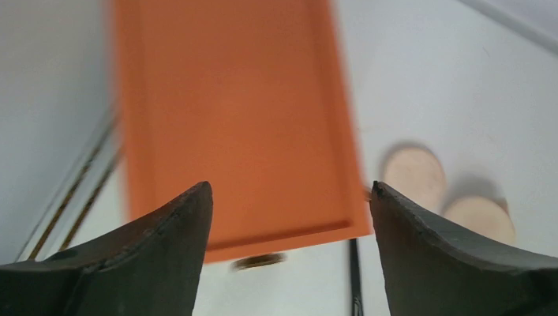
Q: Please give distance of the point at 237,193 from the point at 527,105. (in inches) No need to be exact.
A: 20
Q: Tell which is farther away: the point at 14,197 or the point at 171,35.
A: point at 14,197
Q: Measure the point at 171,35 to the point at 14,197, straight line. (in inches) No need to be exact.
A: 13
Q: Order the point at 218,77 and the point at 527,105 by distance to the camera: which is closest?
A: point at 218,77
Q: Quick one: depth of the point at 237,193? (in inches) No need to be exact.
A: 9
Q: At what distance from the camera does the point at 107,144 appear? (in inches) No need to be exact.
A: 18
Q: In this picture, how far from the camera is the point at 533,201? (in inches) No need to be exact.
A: 19
